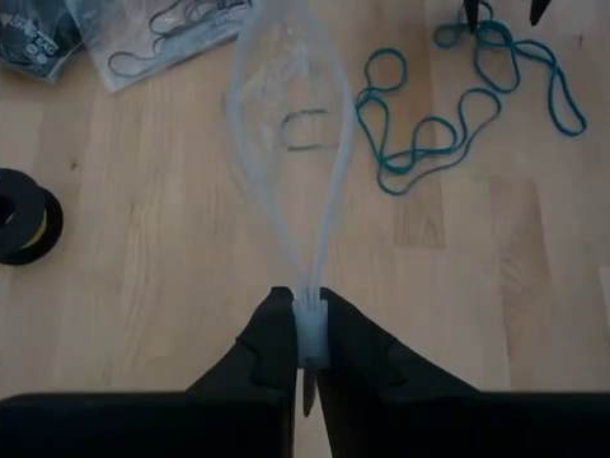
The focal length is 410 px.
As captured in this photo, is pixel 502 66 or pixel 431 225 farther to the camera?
pixel 502 66

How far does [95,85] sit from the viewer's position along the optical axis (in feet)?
1.143

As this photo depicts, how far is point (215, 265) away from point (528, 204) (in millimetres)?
270

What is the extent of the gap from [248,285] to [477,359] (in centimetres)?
18.6

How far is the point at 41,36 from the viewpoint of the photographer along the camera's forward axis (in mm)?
318

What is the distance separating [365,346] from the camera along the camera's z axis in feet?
0.238

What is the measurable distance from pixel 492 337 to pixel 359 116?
0.699 ft

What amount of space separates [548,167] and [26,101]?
462 millimetres

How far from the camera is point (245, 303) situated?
12.45 inches

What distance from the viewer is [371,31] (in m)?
0.397

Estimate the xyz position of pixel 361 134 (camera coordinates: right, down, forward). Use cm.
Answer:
(4.9, -8.3, 36.7)

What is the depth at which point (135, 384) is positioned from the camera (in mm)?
290

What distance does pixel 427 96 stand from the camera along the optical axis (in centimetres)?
38.5

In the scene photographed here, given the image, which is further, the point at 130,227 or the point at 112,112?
the point at 112,112

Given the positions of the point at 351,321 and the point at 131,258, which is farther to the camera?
the point at 131,258

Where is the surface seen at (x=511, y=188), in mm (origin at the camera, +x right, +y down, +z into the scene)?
(177, -34, 370)

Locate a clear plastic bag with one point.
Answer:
[286, 115]

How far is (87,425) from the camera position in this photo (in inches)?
1.33
